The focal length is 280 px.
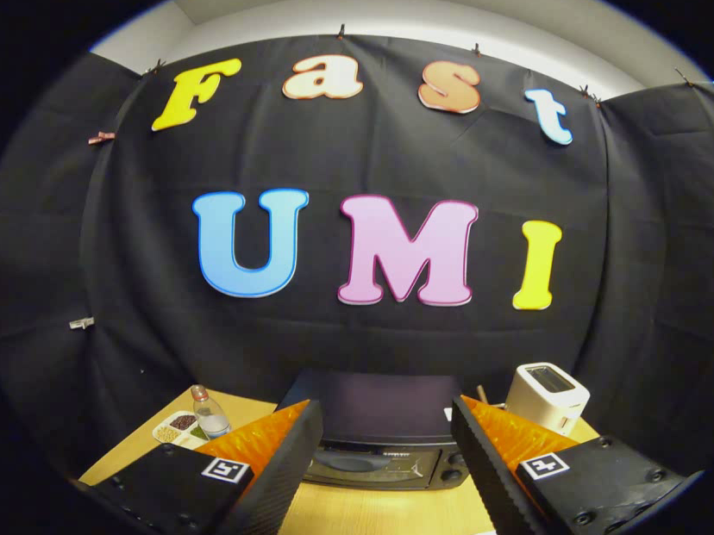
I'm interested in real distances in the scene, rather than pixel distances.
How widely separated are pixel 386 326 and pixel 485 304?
0.923ft

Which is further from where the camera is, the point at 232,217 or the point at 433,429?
the point at 232,217

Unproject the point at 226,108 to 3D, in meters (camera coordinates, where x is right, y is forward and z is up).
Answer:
(-0.410, 0.657, 0.551)

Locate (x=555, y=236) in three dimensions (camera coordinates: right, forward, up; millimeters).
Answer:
(599, 703, 119)

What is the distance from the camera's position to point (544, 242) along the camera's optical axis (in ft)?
2.312

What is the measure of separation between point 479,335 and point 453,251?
0.929 ft

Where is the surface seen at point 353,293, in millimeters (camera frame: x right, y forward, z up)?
(-10, 706, -74)

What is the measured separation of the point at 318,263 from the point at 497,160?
601 mm

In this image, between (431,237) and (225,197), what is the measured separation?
55.8cm

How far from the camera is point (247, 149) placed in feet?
2.213

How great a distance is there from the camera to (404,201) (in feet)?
2.281

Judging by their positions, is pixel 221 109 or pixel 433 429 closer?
pixel 433 429

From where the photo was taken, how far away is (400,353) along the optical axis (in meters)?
0.718

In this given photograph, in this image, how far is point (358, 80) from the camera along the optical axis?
2.206 ft

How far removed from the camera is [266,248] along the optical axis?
69.8 cm

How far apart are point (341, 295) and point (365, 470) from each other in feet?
1.593

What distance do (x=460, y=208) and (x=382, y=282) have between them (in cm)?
30.3

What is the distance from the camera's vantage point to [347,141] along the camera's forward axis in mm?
684

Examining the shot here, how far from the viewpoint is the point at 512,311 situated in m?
0.716

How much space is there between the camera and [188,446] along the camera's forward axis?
0.415 m
